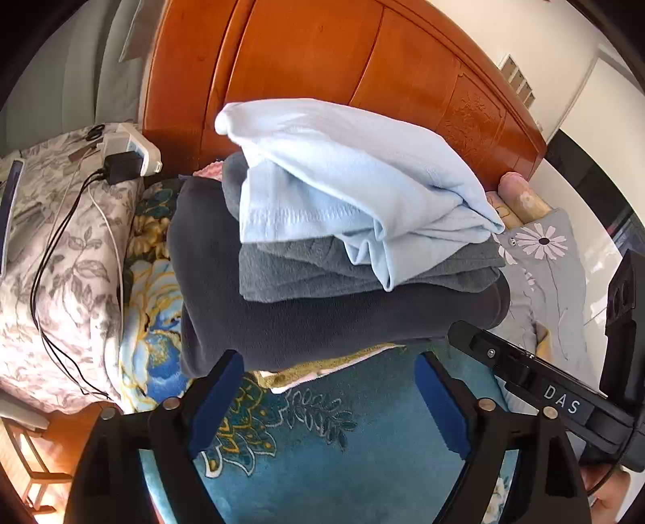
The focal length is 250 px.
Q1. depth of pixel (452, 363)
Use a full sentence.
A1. Measured from the camera, pixel (452, 363) is 17.1 inches away.

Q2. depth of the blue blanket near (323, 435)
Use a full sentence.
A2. Measured from the camera, the blue blanket near (323, 435) is 10.9 inches away.

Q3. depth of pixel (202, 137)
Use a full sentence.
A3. Measured from the camera, pixel (202, 137) is 15.7 inches away.

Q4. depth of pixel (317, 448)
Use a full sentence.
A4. Measured from the camera, pixel (317, 448) is 10.4 inches away.

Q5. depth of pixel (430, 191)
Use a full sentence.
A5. Measured from the camera, pixel (430, 191) is 6.1 inches away.

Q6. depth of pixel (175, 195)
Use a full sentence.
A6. Measured from the camera, pixel (175, 195) is 15.3 inches away.

